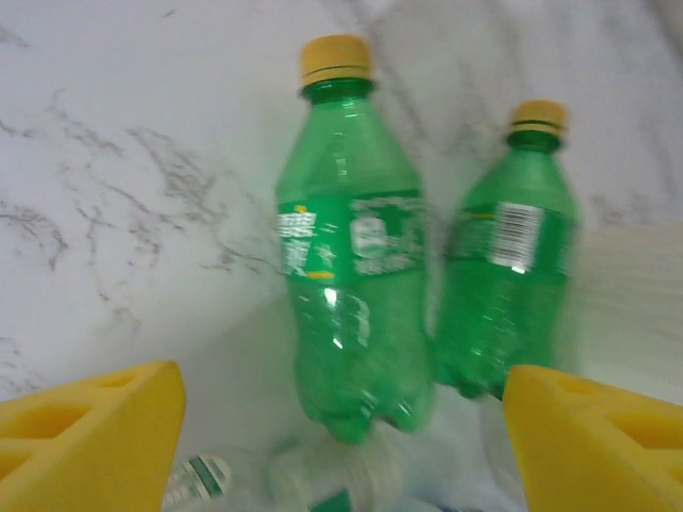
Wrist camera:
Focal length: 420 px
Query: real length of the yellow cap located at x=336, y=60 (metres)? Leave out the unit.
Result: 0.028
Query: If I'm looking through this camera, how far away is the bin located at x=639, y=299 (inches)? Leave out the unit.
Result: 8.0
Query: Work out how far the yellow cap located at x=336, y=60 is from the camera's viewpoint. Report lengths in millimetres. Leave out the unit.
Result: 160
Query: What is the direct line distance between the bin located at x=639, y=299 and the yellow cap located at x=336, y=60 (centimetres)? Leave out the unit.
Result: 18.4
